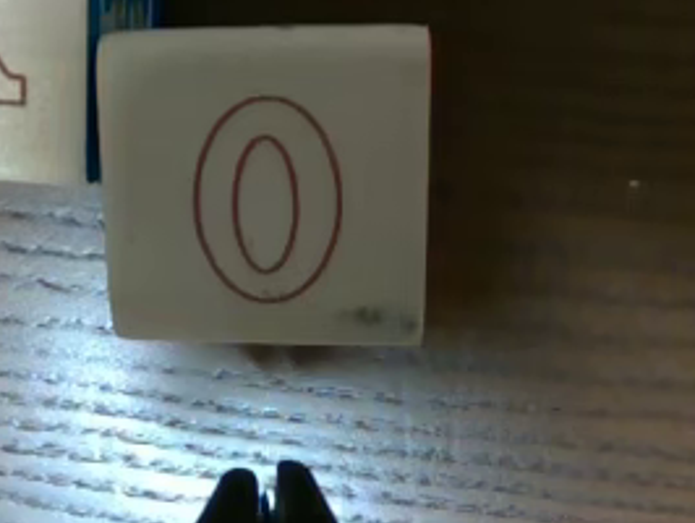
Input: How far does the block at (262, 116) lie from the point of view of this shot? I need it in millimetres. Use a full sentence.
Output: Relative to the camera, the block at (262, 116) sits at a depth of 75 mm.
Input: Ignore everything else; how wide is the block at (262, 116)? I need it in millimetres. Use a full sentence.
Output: The true width of the block at (262, 116) is 29 mm.
